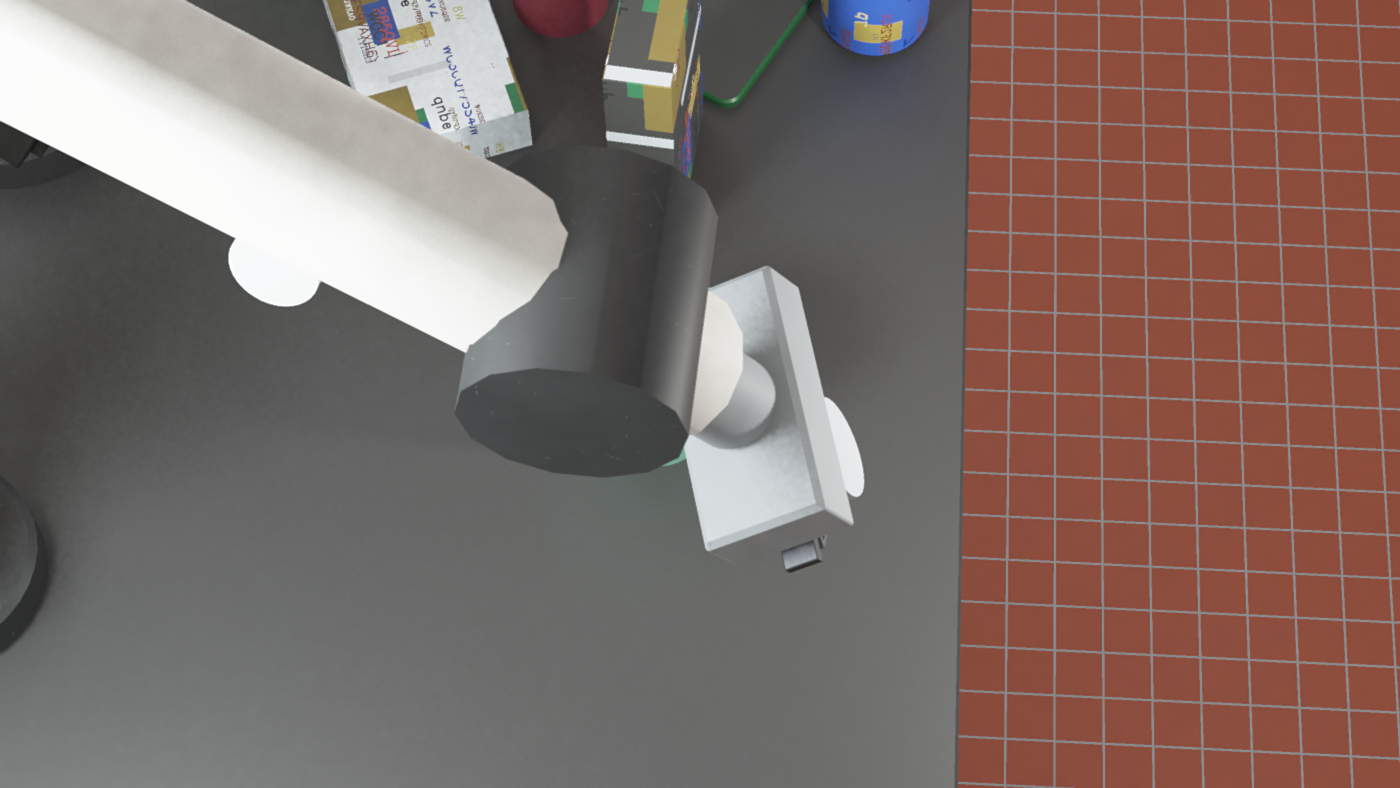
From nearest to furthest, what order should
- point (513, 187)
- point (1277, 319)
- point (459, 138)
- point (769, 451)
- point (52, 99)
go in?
point (52, 99)
point (513, 187)
point (769, 451)
point (459, 138)
point (1277, 319)

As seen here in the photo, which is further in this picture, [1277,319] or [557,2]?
[1277,319]

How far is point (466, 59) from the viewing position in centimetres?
168.8

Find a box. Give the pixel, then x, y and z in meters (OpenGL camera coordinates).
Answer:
(655, 81), at (-0.024, 0.168, -1.526)

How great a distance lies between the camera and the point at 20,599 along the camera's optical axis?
1539 mm

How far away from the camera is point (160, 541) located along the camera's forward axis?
62.55 inches

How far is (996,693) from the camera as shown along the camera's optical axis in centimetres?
248.9

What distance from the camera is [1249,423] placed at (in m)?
2.608

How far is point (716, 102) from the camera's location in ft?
5.620

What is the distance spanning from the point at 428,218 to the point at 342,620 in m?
0.548

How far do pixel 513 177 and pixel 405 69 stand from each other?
0.610m

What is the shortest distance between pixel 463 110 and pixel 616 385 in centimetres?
63.8

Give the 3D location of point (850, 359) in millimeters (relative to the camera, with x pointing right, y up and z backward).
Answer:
(87, 20, -1636)

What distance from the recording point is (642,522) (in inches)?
62.61

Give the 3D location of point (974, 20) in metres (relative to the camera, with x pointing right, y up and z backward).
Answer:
(0.273, 0.372, -2.819)

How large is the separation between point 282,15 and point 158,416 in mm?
283

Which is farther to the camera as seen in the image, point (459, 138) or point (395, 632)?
point (459, 138)

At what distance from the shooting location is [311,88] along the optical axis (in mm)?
1053
